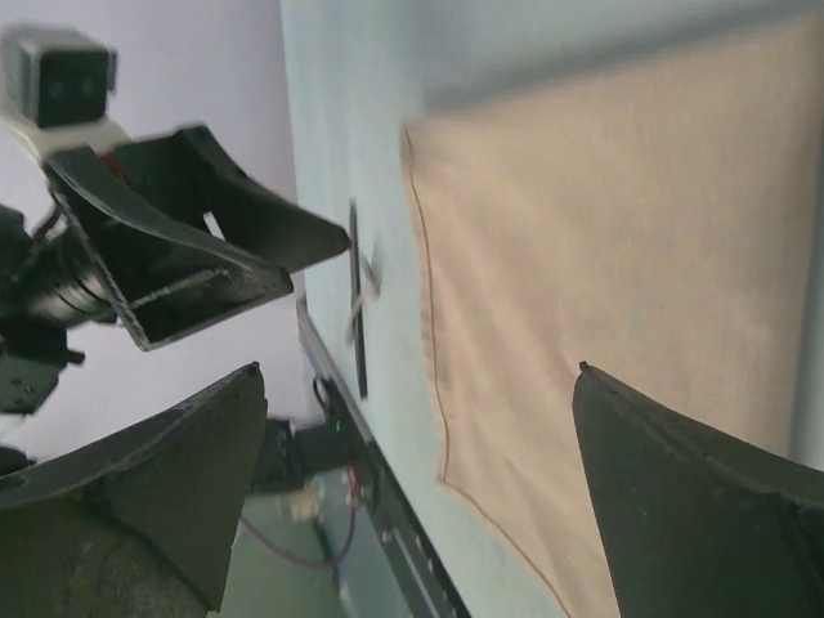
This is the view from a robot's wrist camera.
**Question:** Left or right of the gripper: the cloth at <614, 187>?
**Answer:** right

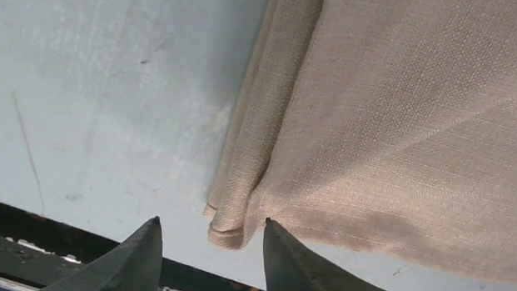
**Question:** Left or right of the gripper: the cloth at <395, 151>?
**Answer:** right

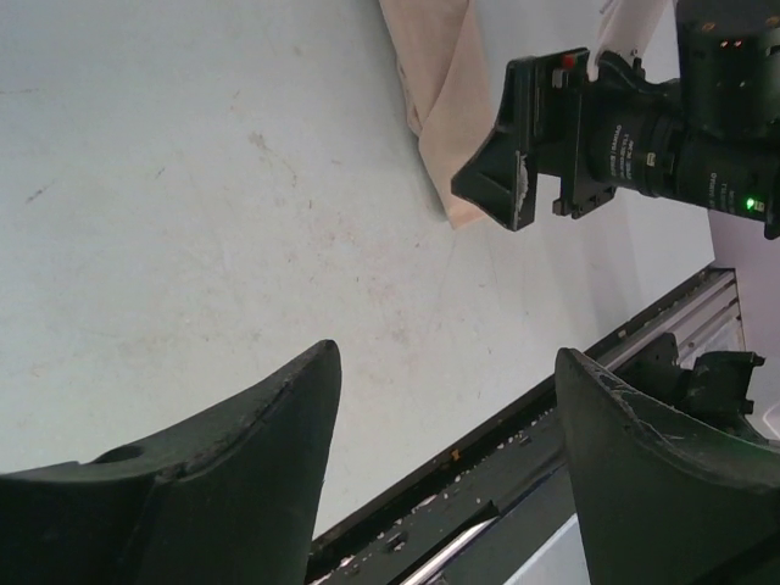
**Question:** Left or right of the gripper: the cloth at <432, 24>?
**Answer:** left

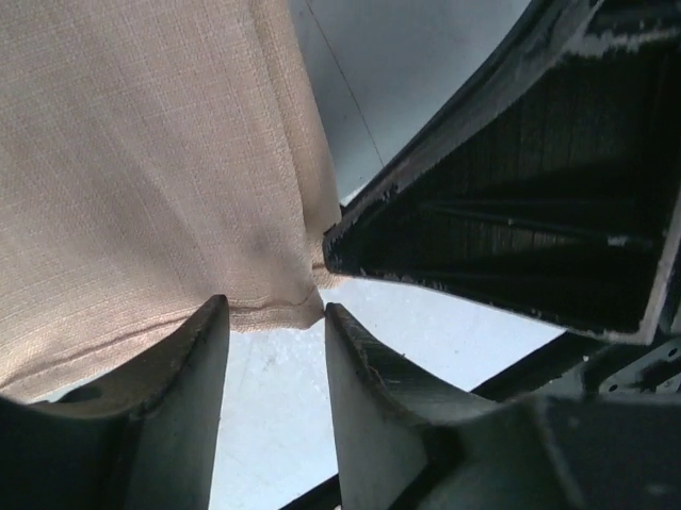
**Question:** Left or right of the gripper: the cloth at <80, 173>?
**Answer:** left

